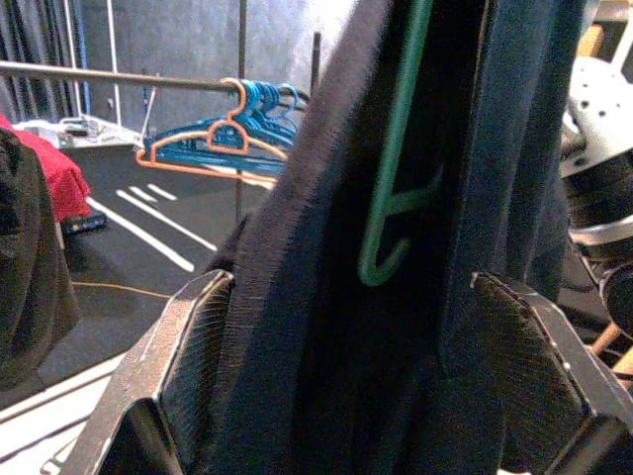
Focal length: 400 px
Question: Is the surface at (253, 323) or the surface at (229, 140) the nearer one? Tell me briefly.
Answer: The surface at (253, 323), I think.

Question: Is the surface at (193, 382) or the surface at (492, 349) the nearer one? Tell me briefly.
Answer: The surface at (193, 382), I think.

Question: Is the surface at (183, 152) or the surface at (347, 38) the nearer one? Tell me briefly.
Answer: The surface at (347, 38), I think.

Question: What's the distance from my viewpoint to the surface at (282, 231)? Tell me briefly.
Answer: Estimated at 9.1 cm.

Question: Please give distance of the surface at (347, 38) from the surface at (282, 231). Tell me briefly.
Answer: Around 4.4 cm, point to point.

